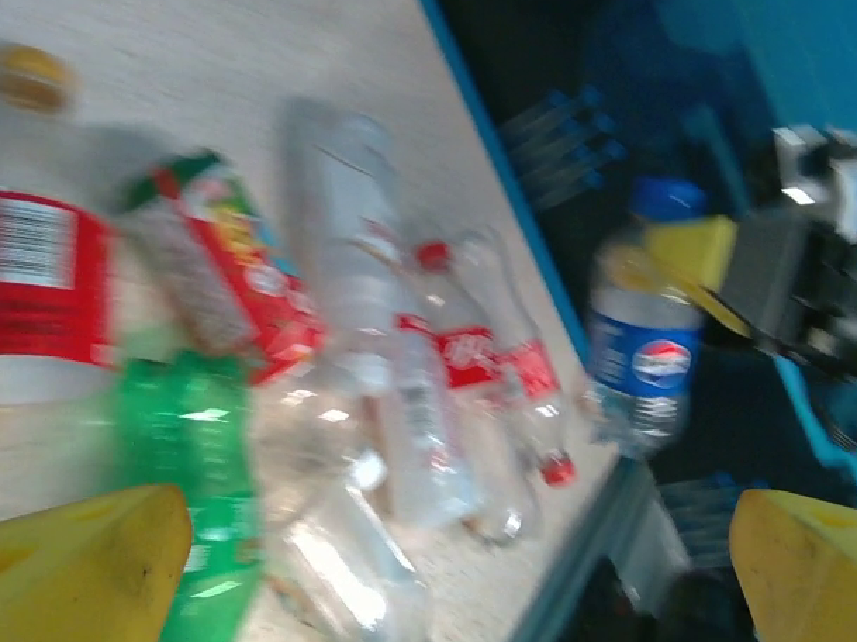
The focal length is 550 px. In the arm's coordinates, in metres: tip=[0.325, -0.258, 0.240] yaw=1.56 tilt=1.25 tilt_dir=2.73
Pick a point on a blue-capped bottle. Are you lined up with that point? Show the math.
Blue-capped bottle: at (639, 352)
Going straight down, the gripper lands at: (22, 604)
Gap right in the image ≈ 0.188 m
Gap up in the image ≈ 0.127 m
Image right, in the arm's axes = (cos(yaw), sin(yaw)) = (cos(1.56), sin(1.56)) = (0.011, 1.000)
Image up, in the arm's axes = (-sin(yaw), cos(yaw)) = (-1.000, 0.011)
Move = gap right × image right + gap up × image up = 0.188 × (0.011, 1.000) + 0.127 × (-1.000, 0.011) = (-0.125, 0.189) m
New position = tip + move = (0.325, -0.258) + (-0.125, 0.189) = (0.200, -0.069) m
Distance to move = √((-0.125)² + 0.189²) = 0.227 m
Lined up (within 0.02 m)? 0.227 ≥ 0.02, so no
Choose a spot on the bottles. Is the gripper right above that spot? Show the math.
Bottles: at (346, 217)
Going straight down, the gripper lands at: (22, 604)
Gap right in the image ≈ 0.080 m
Gap up in the image ≈ 0.231 m
Image right, in the arm's axes = (cos(yaw), sin(yaw)) = (cos(1.56), sin(1.56)) = (0.011, 1.000)
Image up, in the arm's axes = (-sin(yaw), cos(yaw)) = (-1.000, 0.011)
Move = gap right × image right + gap up × image up = 0.080 × (0.011, 1.000) + 0.231 × (-1.000, 0.011) = (-0.230, 0.083) m
New position = tip + move = (0.325, -0.258) + (-0.230, 0.083) = (0.095, -0.175) m
Distance to move = √((-0.230)² + 0.083²) = 0.245 m
Lined up (within 0.02 m)? 0.245 ≥ 0.02, so no
